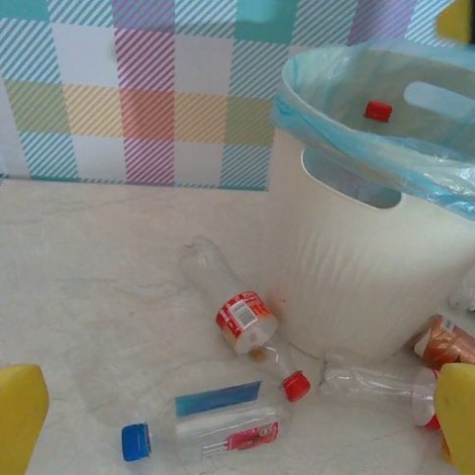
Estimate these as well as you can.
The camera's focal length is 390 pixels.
If paint floods the photo upward from the bottom, does the blue-capped bottle at (205, 430) stay clear of it longer than the red-labelled bottle at (245, 321)?
[A] yes
[B] no
B
Cutting the print down the middle and keeping only the left piece, would you still have most of the bin at (362, 268)?
[A] yes
[B] no
B
